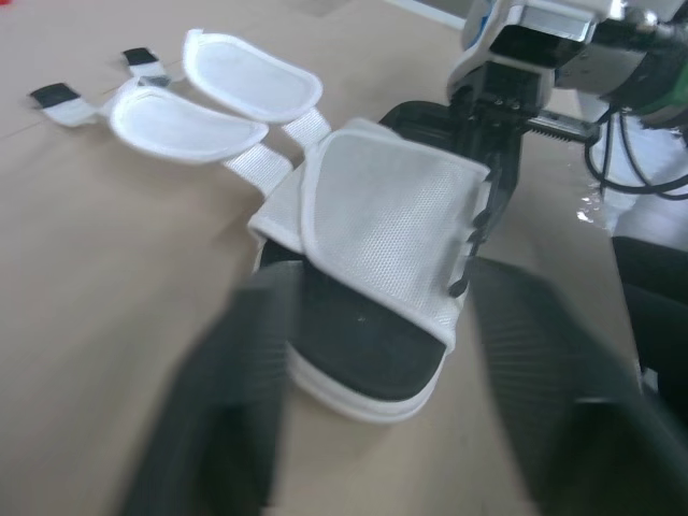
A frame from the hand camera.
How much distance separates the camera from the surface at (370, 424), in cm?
~16.2cm.
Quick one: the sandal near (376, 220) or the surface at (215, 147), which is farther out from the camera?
The surface at (215, 147).
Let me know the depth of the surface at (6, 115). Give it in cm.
~25.4cm.
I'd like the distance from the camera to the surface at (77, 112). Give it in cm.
~27.2cm.
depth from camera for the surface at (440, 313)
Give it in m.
~0.178m.
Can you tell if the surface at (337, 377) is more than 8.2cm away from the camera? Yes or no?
Yes.
